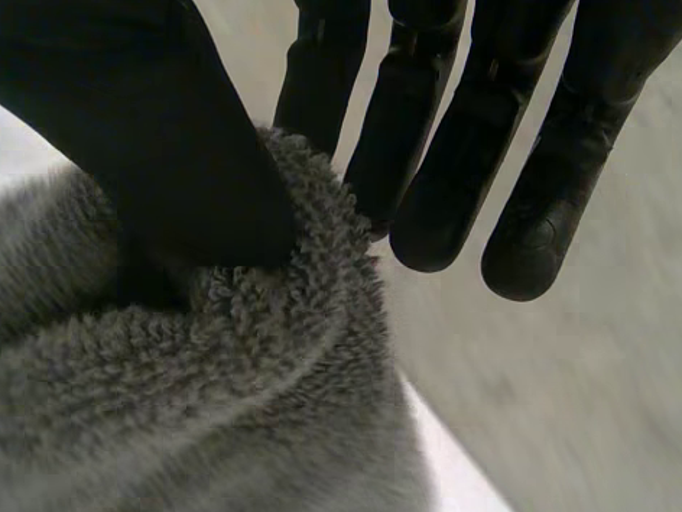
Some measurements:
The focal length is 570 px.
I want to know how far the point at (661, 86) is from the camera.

about 552 mm

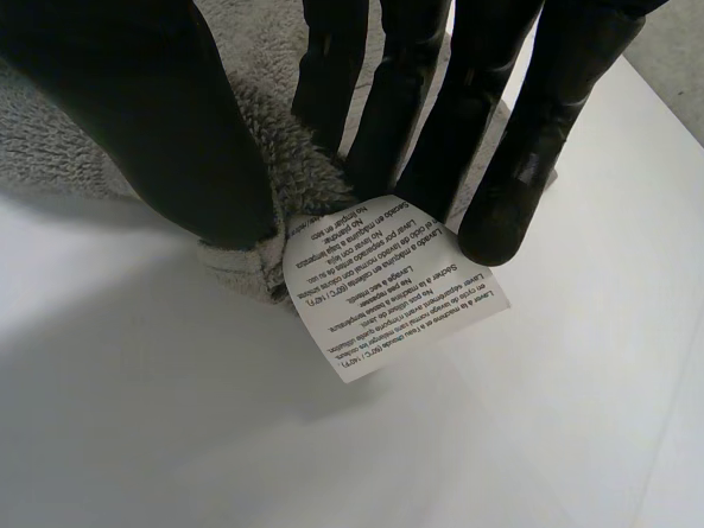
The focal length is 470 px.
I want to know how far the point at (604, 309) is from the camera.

about 274 mm

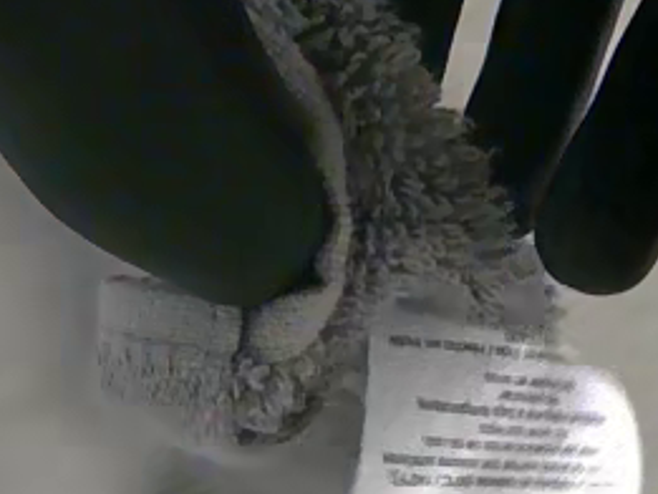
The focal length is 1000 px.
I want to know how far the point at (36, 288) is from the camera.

about 603 mm

